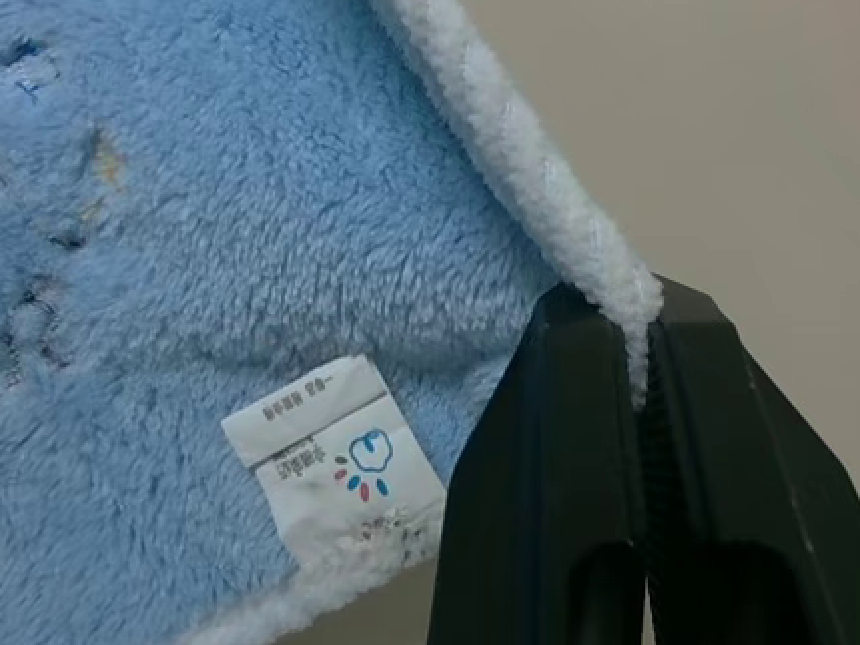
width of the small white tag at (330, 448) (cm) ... 1.9
